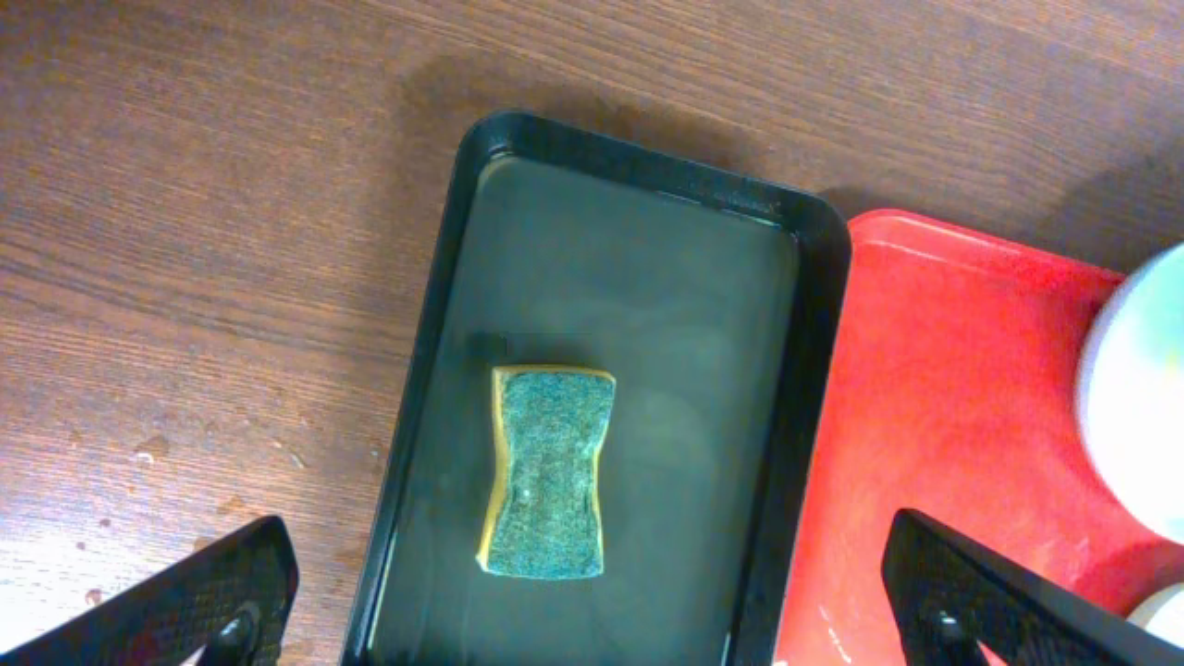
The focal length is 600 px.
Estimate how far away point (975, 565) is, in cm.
7.4
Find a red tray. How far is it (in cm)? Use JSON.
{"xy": [948, 428], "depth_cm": 33.7}
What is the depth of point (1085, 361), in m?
0.335
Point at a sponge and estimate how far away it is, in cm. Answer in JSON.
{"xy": [552, 398], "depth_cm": 27.0}
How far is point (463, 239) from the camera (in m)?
0.289
